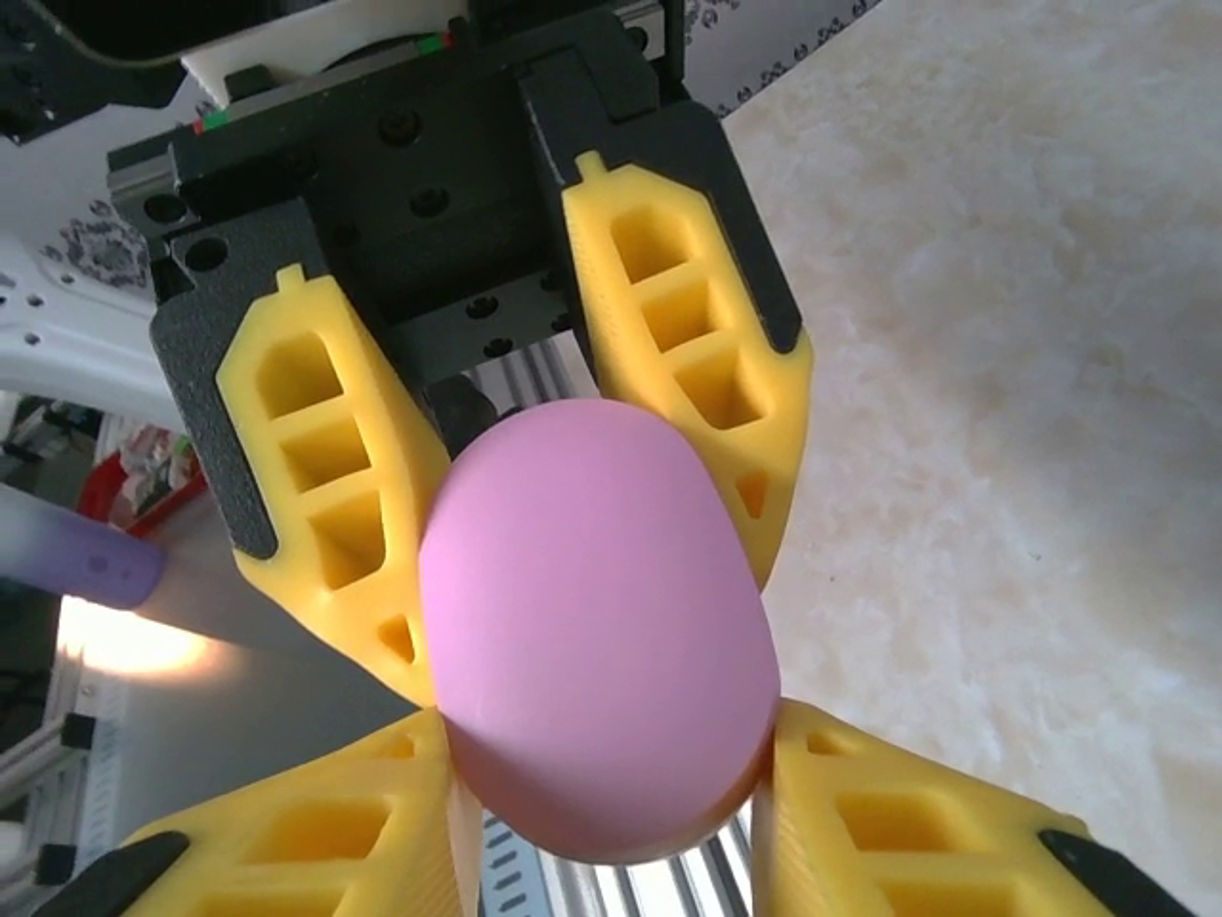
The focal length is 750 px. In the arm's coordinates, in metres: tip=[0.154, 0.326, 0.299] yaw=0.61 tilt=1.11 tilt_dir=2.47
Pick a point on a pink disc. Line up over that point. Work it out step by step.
Pink disc: at (604, 658)
Going straight down, the gripper lands at: (616, 750)
Error right in the picture ≈ 0.008 m
Error up in the picture ≈ 0.006 m
Picture right, in the arm's axes = (cos(yaw), sin(yaw)) = (cos(0.61), sin(0.61)) = (0.820, 0.573)
Picture up, in the arm's axes = (-sin(yaw), cos(yaw)) = (-0.573, 0.820)
Move = error right × picture right + error up × picture up = 0.008 × (0.820, 0.573) + 0.006 × (-0.573, 0.820) = (0.003, 0.010) m
New position = tip + move = (0.154, 0.326) + (0.003, 0.010) = (0.157, 0.336) m
Distance to move = √(0.003² + 0.010²) = 0.010 m
Lined up to begin with (within 0.02 m)? 0.010 < 0.02, so yes
